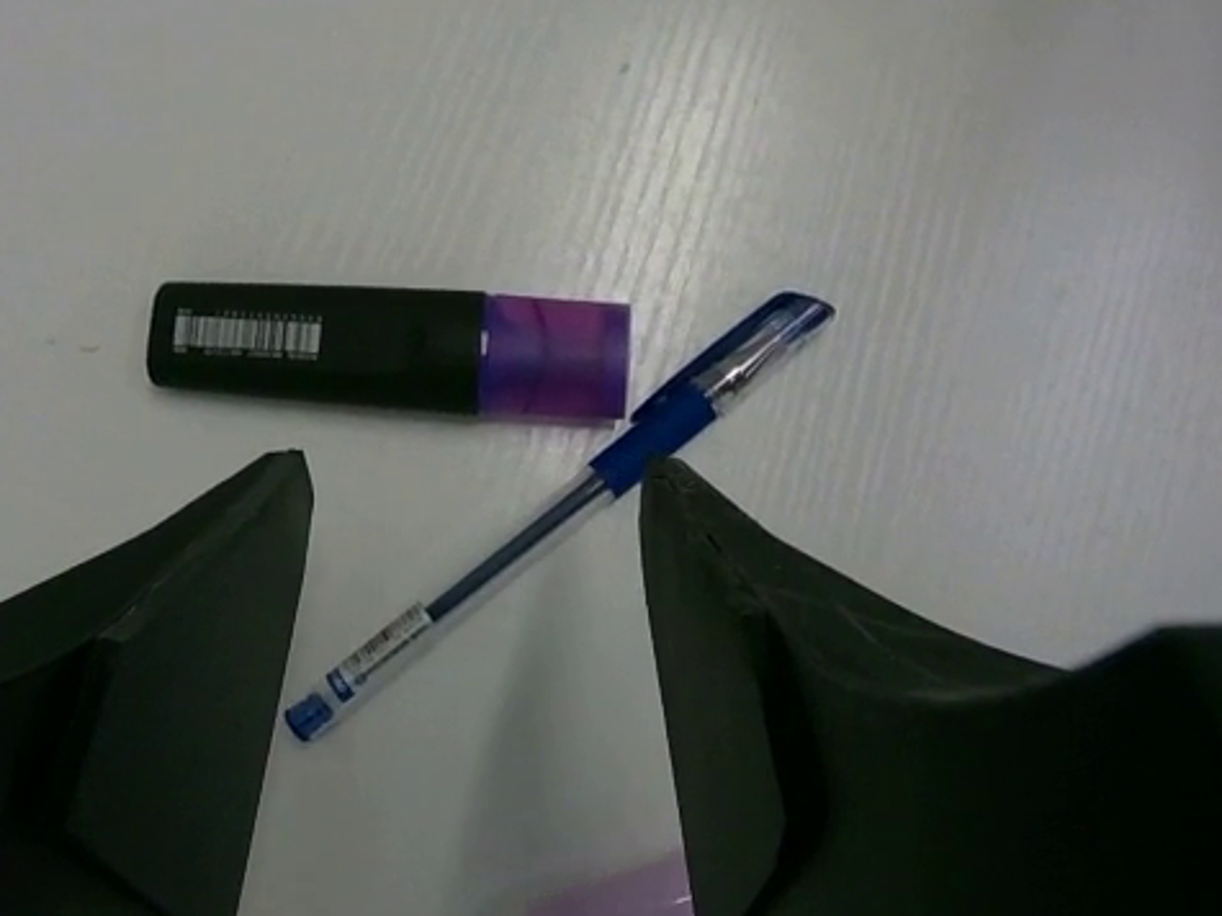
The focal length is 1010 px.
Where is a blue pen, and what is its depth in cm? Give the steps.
Position in the image: (703, 389)
Edges: (298, 738), (811, 298)
Size in the image = √((811 − 298)² + (738 − 298)²) = 676 px
Real size ≈ 14.9 cm
Depth = focal length × real size / size in the image = 1010 × 14.9 / 676 = 22.3 cm
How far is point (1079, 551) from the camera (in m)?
0.226
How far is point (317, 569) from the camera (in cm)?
22.2
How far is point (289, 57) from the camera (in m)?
0.244
